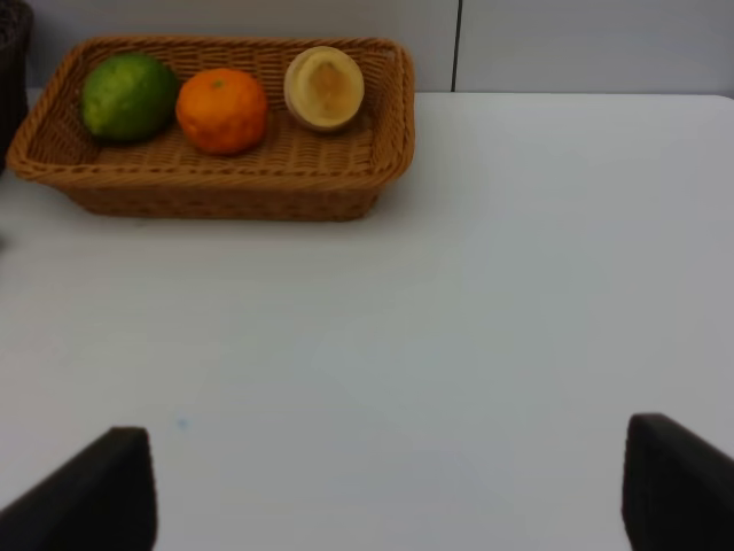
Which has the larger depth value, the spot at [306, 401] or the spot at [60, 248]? the spot at [60, 248]
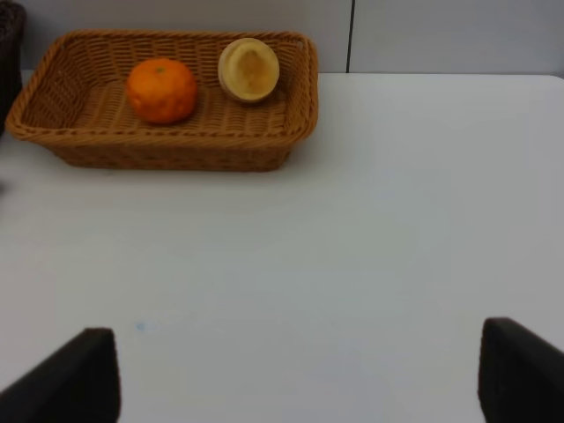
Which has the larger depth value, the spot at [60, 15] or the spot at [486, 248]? the spot at [60, 15]
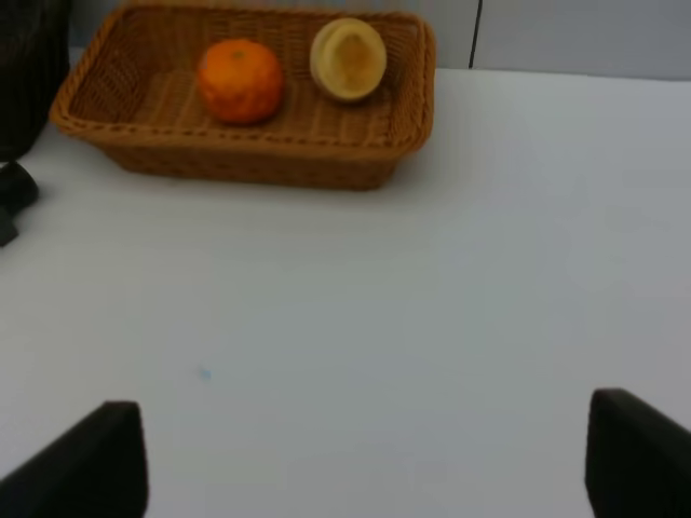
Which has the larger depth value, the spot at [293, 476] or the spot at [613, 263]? the spot at [613, 263]
